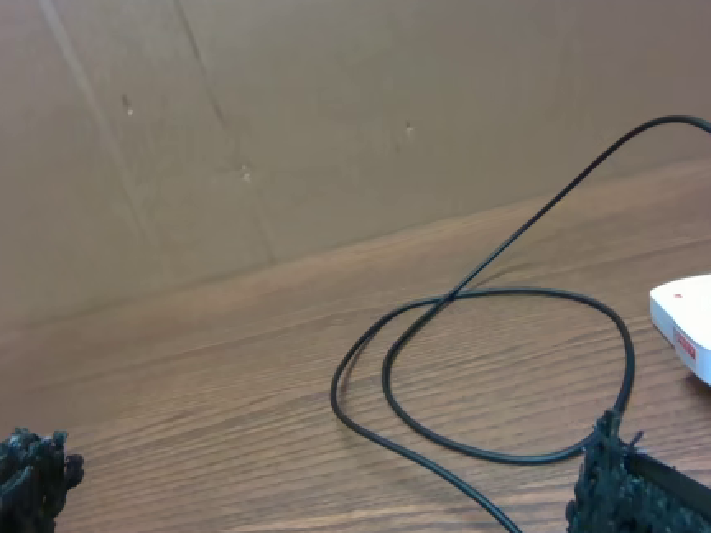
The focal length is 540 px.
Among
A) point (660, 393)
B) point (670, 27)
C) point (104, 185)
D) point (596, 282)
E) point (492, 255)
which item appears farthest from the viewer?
point (104, 185)

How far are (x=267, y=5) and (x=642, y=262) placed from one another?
425mm

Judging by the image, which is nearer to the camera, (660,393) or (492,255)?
(660,393)

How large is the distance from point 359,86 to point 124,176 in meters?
0.30

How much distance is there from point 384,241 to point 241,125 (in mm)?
208

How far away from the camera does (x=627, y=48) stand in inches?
21.40

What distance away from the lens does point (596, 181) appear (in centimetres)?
59.9

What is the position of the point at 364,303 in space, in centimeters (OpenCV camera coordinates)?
(0.8, 3.5, 51.2)

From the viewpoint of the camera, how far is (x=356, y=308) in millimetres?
507

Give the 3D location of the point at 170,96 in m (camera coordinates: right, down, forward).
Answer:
(-0.204, -0.188, 0.578)

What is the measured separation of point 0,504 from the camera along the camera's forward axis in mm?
73

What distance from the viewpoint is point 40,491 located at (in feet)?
0.27

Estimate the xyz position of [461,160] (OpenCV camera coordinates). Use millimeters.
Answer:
(117, -117, 599)

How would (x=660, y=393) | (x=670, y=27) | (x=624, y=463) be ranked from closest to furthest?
1. (x=624, y=463)
2. (x=660, y=393)
3. (x=670, y=27)

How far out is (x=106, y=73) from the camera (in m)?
0.57

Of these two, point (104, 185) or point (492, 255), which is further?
point (104, 185)

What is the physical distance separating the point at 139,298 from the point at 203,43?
33.2 cm

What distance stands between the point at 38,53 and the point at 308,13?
0.985 ft

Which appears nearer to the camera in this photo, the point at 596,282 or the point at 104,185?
the point at 596,282

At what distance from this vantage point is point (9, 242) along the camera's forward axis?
662mm

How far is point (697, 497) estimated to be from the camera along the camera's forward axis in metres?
0.07

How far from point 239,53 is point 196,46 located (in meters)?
0.05

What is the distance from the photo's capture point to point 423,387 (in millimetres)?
385
